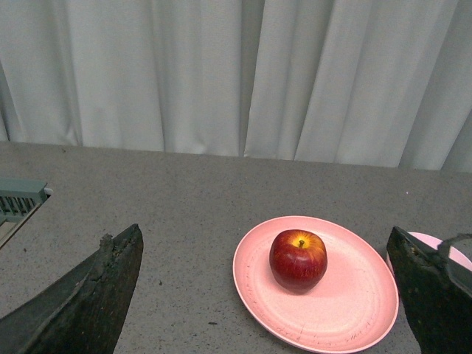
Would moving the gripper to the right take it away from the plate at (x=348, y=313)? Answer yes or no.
no
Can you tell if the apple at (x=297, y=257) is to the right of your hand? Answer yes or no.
yes
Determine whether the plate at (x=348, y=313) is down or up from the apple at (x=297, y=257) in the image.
down
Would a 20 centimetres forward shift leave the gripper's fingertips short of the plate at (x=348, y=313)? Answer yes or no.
no
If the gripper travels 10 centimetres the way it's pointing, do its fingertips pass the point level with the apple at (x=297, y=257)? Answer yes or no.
no
